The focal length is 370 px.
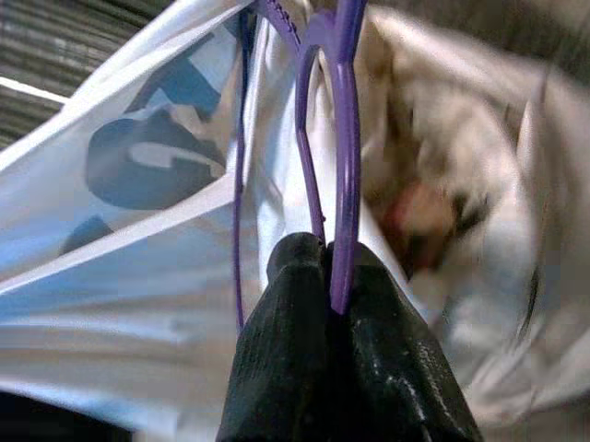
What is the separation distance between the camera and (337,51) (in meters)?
0.06

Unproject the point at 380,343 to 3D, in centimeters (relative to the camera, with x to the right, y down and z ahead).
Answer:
(1.4, 2.0, 5.9)

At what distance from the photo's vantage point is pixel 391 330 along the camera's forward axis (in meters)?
0.06

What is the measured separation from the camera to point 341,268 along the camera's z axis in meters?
0.07

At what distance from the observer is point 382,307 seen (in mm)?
64

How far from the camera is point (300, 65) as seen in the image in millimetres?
103

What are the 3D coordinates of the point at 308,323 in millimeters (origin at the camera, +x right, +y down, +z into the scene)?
(2, 17, 61)

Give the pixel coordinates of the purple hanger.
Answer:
[344,139]

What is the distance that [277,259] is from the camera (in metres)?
0.08

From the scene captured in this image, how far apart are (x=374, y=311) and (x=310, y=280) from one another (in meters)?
0.01

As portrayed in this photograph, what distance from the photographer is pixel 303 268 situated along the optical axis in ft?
0.24

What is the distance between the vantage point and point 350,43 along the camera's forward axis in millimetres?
62
